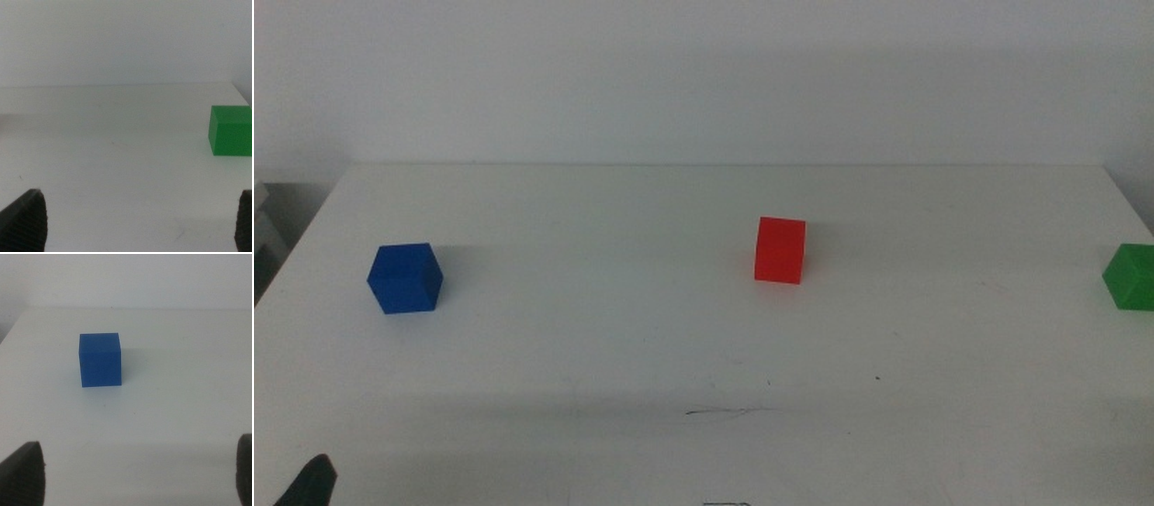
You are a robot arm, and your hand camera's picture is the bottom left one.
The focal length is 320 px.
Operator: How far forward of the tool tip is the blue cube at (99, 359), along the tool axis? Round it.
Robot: Approx. 0.26 metres
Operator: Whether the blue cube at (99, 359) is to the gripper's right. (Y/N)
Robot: N
